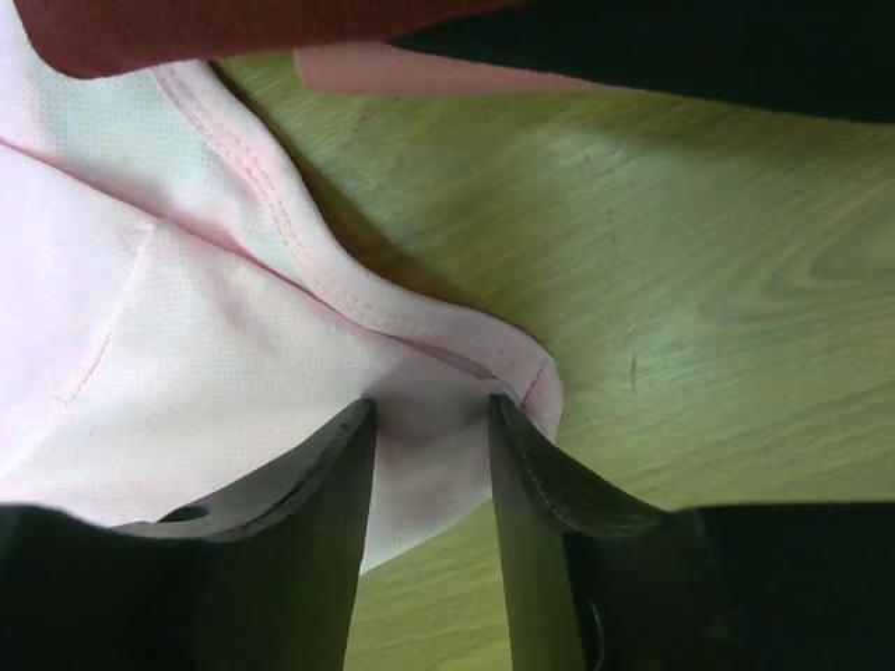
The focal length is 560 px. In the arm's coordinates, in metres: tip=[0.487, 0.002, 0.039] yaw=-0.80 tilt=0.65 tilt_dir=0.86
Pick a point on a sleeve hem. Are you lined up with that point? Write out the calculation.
Sleeve hem: pixel (431, 406)
Where the gripper would land if lowered vertically: (432, 405)
Offset right in the image: about -0.001 m
Offset up in the image: about 0.000 m
Image right, in the arm's axes = (cos(yaw), sin(yaw)) = (cos(-0.80), sin(-0.80)) = (0.697, -0.717)
Image up, in the arm's axes = (-sin(yaw), cos(yaw)) = (0.717, 0.697)
Move = offset right * image right + offset up * image up = -0.001 * (0.697, -0.717) + 0.000 * (0.717, 0.697) = (-0.001, 0.001) m
Goal = tip + move = (0.487, 0.002) + (-0.001, 0.001) = (0.486, 0.003) m
Length of the move = sqrt((-0.001)^2 + 0.001^2) = 0.001 m
Lined up (within 0.02 m)? 0.001 < 0.02, so yes
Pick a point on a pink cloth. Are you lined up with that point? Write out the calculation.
Pink cloth: pixel (210, 350)
Where the gripper would land if lowered vertically: (432, 405)
Offset right in the image: about -0.062 m
Offset up in the image: about 0.016 m
Image right, in the arm's axes = (cos(yaw), sin(yaw)) = (cos(-0.80), sin(-0.80)) = (0.697, -0.717)
Image up, in the arm's axes = (-sin(yaw), cos(yaw)) = (0.717, 0.697)
Move = offset right * image right + offset up * image up = -0.062 * (0.697, -0.717) + 0.016 * (0.717, 0.697) = (-0.032, 0.056) m
Goal = tip + move = (0.487, 0.002) + (-0.032, 0.056) = (0.455, 0.058) m
Length of the move = sqrt((-0.032)^2 + 0.056^2) = 0.064 m
Lined up (within 0.02 m)? 0.064 >= 0.02, so no
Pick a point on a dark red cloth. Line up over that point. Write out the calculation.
Dark red cloth: pixel (210, 28)
Where the gripper would land if lowered vertically: (432, 405)
Offset right in the image: about -0.027 m
Offset up in the image: about 0.080 m
Image right, in the arm's axes = (cos(yaw), sin(yaw)) = (cos(-0.80), sin(-0.80)) = (0.697, -0.717)
Image up, in the arm's axes = (-sin(yaw), cos(yaw)) = (0.717, 0.697)
Move = offset right * image right + offset up * image up = -0.027 * (0.697, -0.717) + 0.080 * (0.717, 0.697) = (0.039, 0.075) m
Goal = tip + move = (0.487, 0.002) + (0.039, 0.075) = (0.526, 0.077) m
Length of the move = sqrt(0.039^2 + 0.075^2) = 0.085 m
Lined up already (within 0.02 m)? 0.085 >= 0.02, so no
